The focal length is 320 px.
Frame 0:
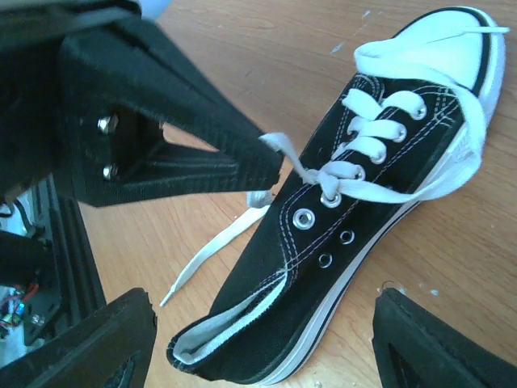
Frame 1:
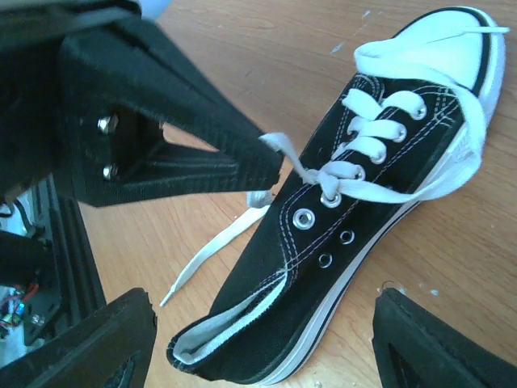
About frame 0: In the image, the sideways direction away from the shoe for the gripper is left.
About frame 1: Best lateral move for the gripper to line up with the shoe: right.
